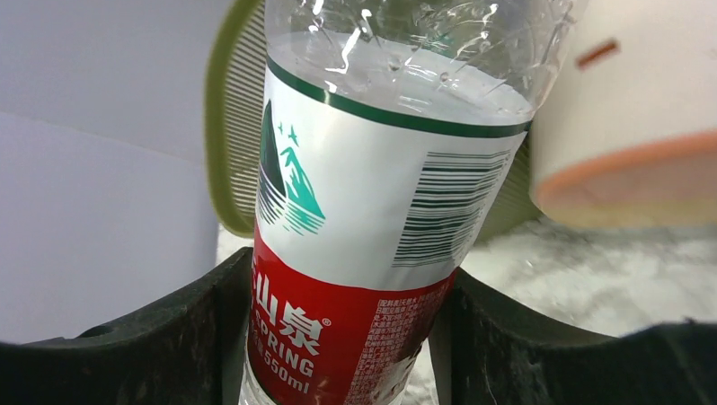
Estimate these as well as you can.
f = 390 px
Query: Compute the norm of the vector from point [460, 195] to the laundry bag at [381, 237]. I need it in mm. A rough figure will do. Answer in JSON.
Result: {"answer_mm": null}
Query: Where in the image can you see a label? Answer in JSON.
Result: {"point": [367, 211]}
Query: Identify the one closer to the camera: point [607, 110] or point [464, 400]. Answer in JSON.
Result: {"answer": "point [464, 400]"}
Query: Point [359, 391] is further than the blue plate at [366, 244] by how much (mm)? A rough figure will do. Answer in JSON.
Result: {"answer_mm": null}
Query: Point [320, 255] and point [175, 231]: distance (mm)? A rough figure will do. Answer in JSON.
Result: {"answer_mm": 868}
